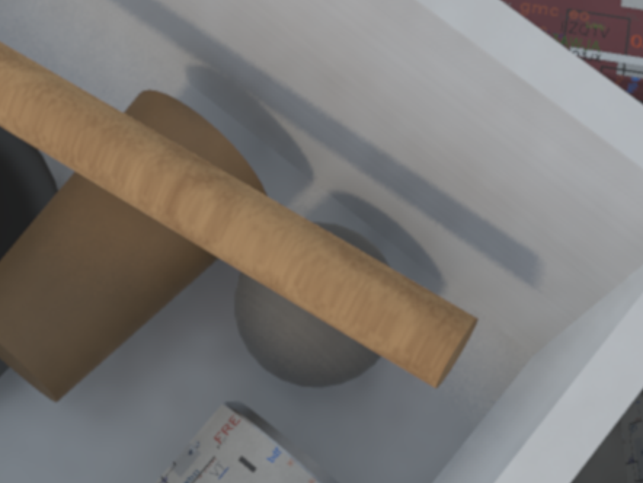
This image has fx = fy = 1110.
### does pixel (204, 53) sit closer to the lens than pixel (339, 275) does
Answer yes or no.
no

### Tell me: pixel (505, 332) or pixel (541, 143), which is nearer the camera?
pixel (541, 143)

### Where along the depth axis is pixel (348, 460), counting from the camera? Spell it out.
forty-six centimetres

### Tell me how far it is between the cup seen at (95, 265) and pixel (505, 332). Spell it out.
eighteen centimetres

